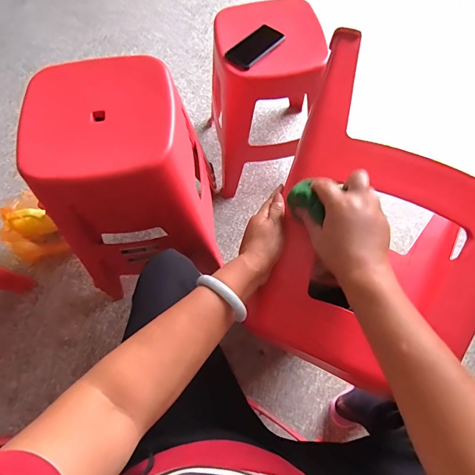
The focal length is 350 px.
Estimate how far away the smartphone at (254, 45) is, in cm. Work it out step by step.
Edge pixels: (231, 64), (275, 29)
True size parallel to the image plane ≈ 14.0 cm
Size in the image = sqrt((275 - 231)^2 + (64 - 29)^2) = 56 px
Distance = focal length * true size / size in the image = 350 * 14.0 / 56 = 87.5 cm
